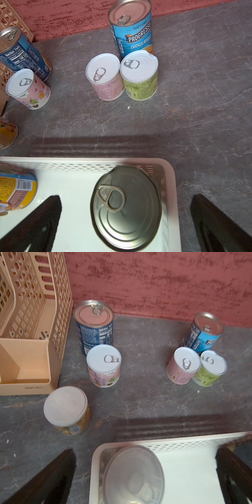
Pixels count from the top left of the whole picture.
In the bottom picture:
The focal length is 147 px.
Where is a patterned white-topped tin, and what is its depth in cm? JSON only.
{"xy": [103, 366], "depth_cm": 31.9}
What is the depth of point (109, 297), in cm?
49.4
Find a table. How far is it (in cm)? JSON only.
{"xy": [164, 401], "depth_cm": 37.2}
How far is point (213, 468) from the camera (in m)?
0.310
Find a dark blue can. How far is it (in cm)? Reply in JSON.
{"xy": [94, 328], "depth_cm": 30.6}
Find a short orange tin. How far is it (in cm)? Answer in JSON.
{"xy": [66, 410], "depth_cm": 24.3}
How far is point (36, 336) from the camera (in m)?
0.390
